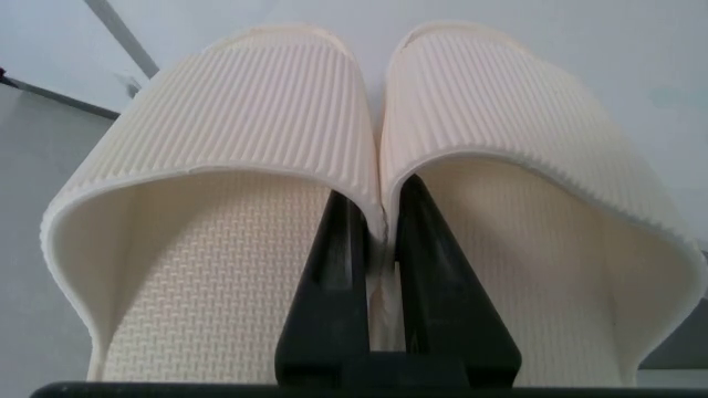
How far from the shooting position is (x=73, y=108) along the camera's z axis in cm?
115.6

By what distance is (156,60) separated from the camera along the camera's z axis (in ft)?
2.433
